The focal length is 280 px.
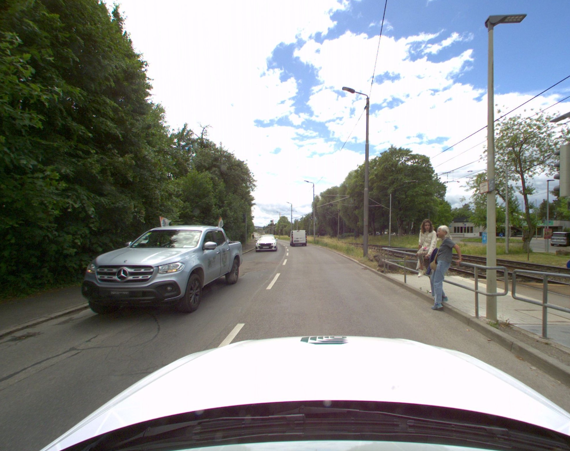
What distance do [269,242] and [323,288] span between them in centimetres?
1849

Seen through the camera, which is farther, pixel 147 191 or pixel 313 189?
pixel 313 189

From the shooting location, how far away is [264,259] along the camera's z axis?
1772 cm

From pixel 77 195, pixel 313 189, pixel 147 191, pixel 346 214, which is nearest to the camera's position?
pixel 77 195

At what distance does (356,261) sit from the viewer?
523 inches

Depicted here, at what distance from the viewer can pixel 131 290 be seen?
565 centimetres

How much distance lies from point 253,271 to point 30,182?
721cm

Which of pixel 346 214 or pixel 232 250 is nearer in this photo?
pixel 232 250

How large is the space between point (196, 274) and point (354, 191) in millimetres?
54333

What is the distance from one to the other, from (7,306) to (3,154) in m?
3.02

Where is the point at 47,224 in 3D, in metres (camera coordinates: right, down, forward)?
(-4.96, -0.01, 6.68)

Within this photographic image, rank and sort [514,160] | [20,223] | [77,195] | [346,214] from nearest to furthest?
1. [20,223]
2. [77,195]
3. [514,160]
4. [346,214]

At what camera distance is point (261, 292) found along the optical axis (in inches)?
291

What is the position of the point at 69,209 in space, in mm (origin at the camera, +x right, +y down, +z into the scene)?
(-5188, -383, 7643)

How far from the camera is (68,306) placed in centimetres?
655

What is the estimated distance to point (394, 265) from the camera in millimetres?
10102

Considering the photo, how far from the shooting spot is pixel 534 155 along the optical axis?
1986 centimetres

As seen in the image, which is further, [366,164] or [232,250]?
[366,164]

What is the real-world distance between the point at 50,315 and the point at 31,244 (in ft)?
8.63

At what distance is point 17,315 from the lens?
5816mm

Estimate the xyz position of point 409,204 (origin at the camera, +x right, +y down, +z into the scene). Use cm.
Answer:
(2063, -345, 4423)

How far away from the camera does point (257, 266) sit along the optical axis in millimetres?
13372

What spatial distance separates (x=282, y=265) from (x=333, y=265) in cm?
246
